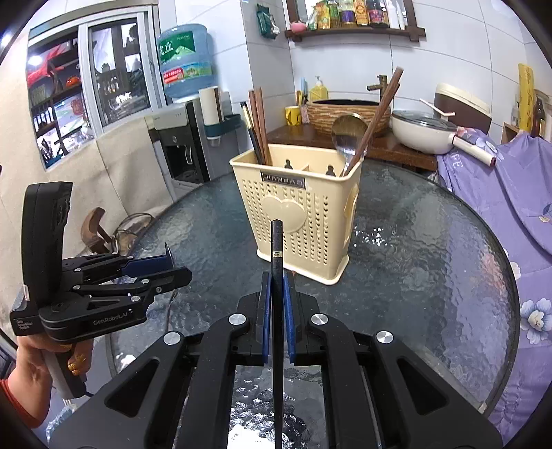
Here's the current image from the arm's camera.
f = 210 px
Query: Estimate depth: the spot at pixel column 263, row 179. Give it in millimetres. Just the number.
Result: 225
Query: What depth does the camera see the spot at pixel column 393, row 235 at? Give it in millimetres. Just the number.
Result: 326
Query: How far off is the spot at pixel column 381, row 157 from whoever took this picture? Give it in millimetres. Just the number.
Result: 678
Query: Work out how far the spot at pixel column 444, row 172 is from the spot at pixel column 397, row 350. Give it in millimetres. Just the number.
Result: 760
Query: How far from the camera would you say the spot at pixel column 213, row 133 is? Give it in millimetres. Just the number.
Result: 847
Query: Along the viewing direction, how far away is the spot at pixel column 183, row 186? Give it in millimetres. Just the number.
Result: 1093
